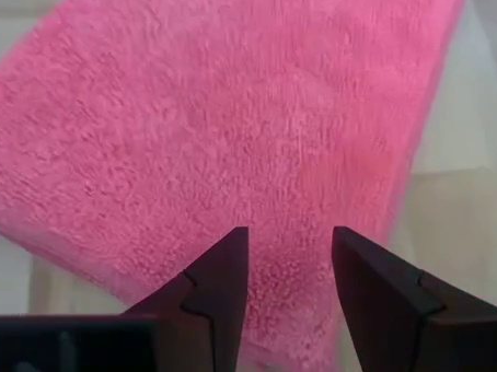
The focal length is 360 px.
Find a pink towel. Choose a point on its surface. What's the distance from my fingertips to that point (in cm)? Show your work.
Where the fingertips would meet: at (298, 239), depth ≈ 10.9 cm
Pink towel: at (203, 106), depth ≈ 14.2 cm
Ahead = object depth − fingertip depth = 14.2 − 10.9 = 3.3 cm
Right of the fingertips ≈ -3.5 cm
Down from the fingertips ≈ -4.7 cm
Distance = √(ahead² + right² + down²) = √(3.3² + (-3.5)² + (-4.7)²) = 6.7 cm
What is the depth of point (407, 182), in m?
0.15
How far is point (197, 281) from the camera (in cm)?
6.9
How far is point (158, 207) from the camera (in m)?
0.13
